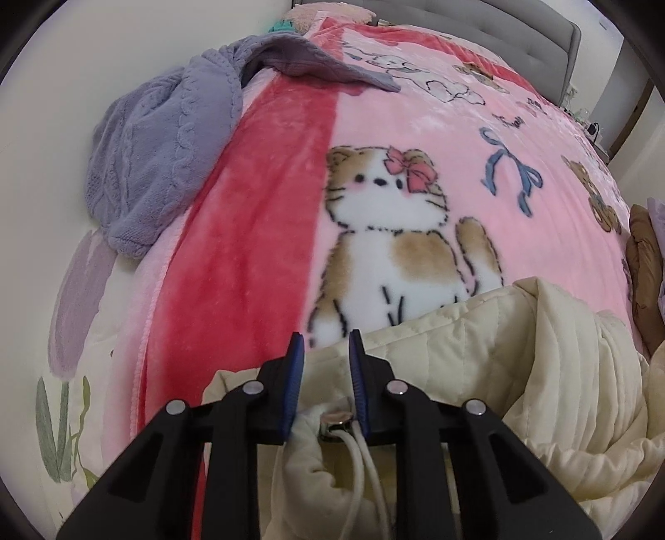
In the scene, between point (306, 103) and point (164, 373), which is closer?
point (164, 373)

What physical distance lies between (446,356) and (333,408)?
6.6 centimetres

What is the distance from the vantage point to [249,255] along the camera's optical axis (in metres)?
0.19

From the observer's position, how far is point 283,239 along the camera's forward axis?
7.64 inches

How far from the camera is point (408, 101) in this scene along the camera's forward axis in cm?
32.4

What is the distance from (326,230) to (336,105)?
0.23 m

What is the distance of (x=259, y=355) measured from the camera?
15.8 centimetres

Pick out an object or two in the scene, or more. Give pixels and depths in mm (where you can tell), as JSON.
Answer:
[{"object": "drawstring", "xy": [358, 471], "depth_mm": 78}, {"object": "metal snap", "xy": [336, 420], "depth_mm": 94}, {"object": "pink cartoon blanket", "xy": [415, 137], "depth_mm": 273}, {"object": "grey headboard", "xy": [519, 25]}, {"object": "purple knit sweater", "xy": [166, 137], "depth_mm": 171}, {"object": "cream quilted jacket", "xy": [519, 357], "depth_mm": 116}]

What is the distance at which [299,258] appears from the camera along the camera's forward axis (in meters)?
0.19

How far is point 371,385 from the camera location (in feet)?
0.26

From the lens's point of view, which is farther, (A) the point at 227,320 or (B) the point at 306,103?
(B) the point at 306,103

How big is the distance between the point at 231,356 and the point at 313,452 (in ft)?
0.31

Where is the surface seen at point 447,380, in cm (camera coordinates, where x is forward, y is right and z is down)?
(11.8, 6.3, 5.4)

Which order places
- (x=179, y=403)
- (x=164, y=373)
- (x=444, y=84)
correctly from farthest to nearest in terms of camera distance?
(x=444, y=84) > (x=164, y=373) > (x=179, y=403)

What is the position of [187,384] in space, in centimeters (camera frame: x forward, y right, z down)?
(14.3, -9.6, 7.2)

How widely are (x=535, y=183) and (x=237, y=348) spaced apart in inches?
16.87

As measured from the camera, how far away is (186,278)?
0.17m

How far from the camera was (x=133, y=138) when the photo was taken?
15.6cm
